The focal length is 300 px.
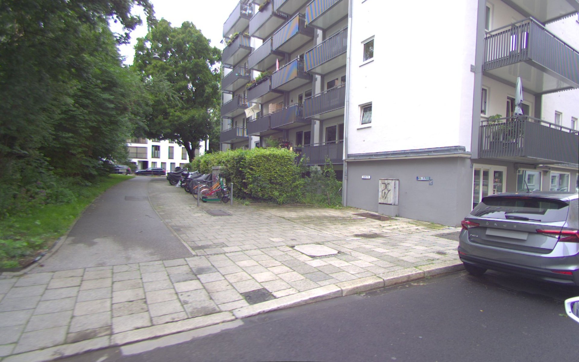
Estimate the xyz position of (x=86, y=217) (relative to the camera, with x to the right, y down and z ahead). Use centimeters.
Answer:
(-553, 88, 800)

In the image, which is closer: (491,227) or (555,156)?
(491,227)

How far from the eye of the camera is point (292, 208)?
1176 cm

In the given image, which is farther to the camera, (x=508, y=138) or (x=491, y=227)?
(x=508, y=138)

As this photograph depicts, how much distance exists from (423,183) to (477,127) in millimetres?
2462

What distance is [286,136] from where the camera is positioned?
74.8 ft

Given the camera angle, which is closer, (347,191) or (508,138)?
(508,138)

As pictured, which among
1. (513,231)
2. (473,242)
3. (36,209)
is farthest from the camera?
(36,209)

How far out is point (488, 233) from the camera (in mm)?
4573

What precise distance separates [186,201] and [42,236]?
710cm

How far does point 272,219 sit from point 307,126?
40.3 ft

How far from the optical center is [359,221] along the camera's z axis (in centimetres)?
976

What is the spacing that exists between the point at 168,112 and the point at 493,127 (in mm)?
31848

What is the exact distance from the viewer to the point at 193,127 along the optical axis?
34.2m

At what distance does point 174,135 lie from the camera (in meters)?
35.9

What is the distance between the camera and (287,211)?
1085cm

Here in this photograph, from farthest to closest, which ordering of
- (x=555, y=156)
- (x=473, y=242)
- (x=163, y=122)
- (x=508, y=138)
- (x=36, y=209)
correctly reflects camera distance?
(x=163, y=122), (x=508, y=138), (x=555, y=156), (x=36, y=209), (x=473, y=242)

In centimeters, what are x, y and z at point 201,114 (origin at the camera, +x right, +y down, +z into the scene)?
(-1019, -743, 3358)

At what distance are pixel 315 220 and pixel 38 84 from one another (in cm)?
766

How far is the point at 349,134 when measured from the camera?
550 inches

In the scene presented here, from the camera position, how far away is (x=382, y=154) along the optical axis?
1210cm

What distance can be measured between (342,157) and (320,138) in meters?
5.04

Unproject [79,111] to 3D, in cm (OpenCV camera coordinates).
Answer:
(-820, -267, 1148)
